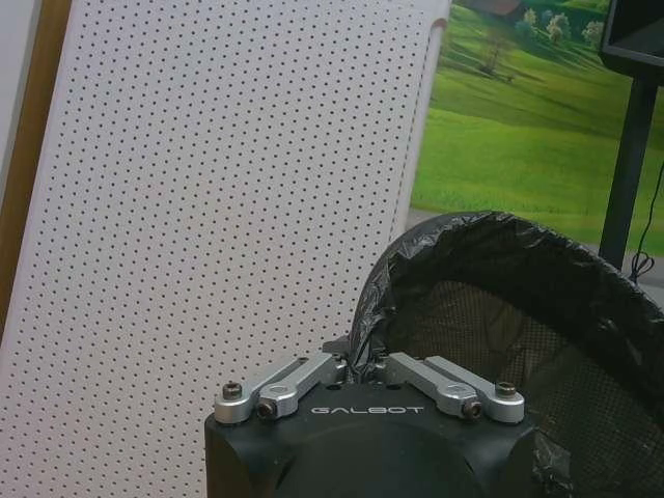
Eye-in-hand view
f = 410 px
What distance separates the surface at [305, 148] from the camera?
23.8 inches

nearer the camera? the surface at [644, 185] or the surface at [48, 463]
the surface at [48, 463]

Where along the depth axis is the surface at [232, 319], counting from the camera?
23.7 inches

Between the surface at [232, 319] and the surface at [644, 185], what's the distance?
48.0 inches

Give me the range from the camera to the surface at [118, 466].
23.5 inches

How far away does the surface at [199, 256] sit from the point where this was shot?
23.6 inches

